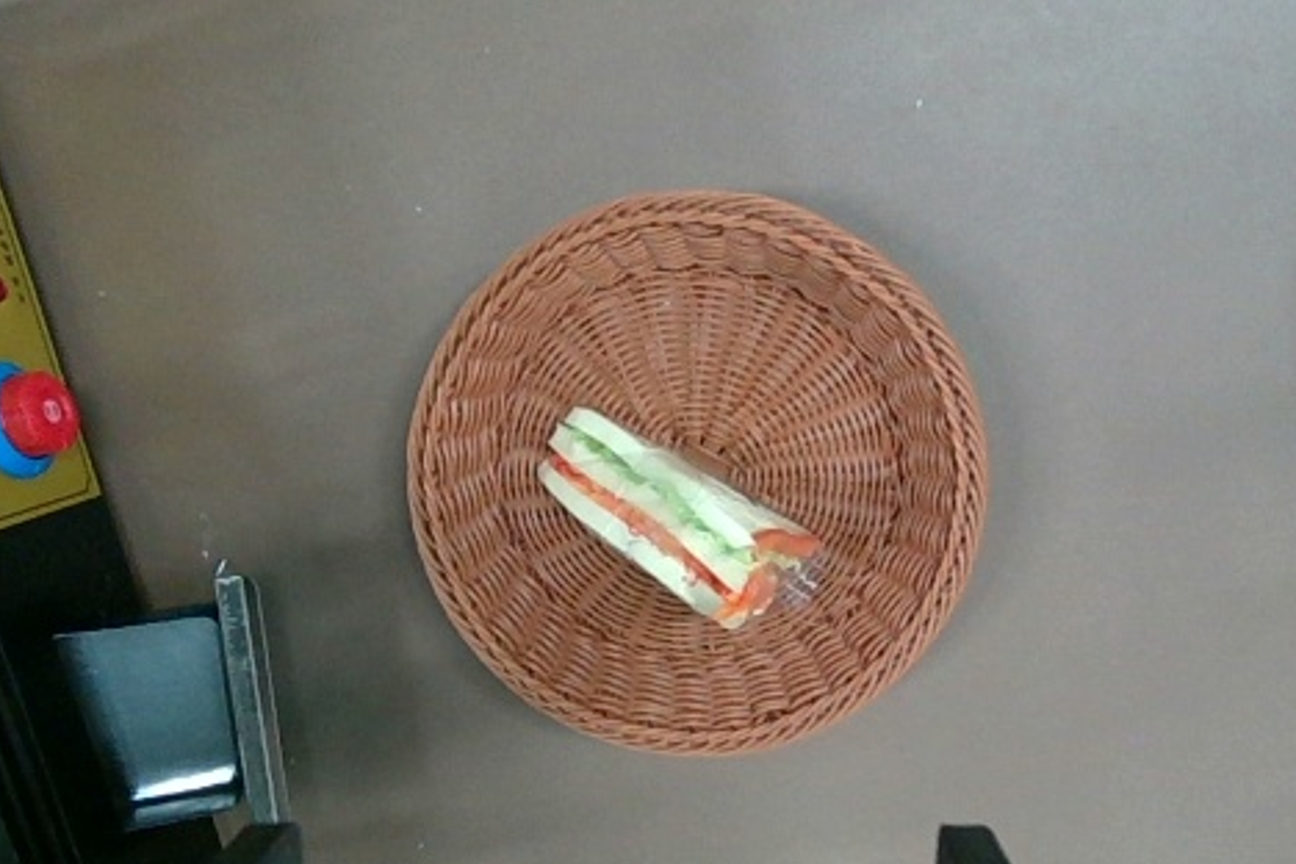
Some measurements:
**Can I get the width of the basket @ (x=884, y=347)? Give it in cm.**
29.2

